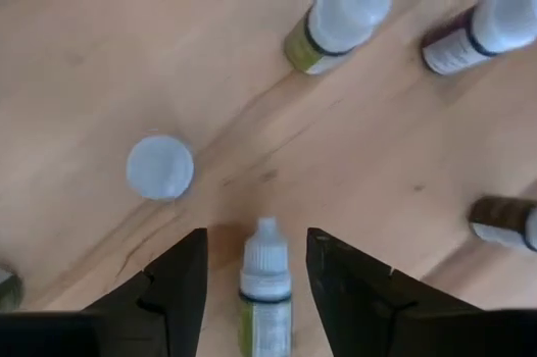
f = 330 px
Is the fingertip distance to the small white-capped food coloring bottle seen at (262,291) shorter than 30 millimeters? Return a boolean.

true

